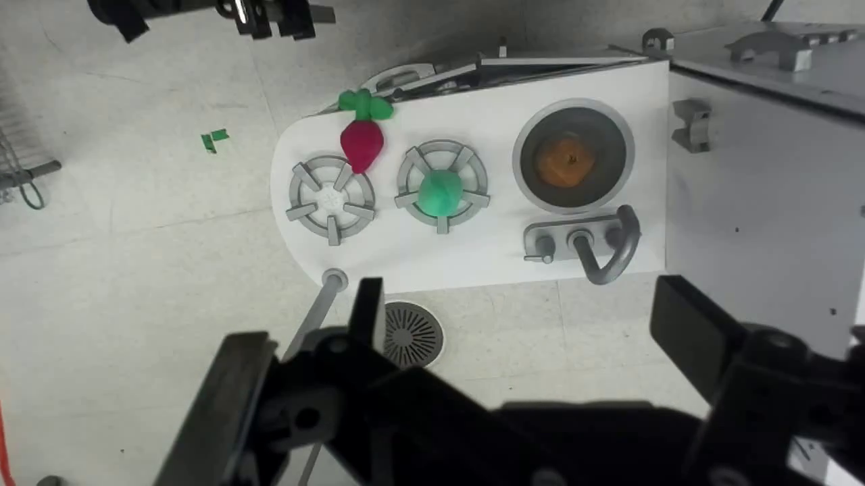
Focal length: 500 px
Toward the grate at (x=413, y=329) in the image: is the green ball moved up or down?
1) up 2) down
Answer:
2)
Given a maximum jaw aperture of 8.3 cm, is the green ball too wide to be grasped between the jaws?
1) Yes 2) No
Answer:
2)
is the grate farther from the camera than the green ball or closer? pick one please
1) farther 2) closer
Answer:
1)
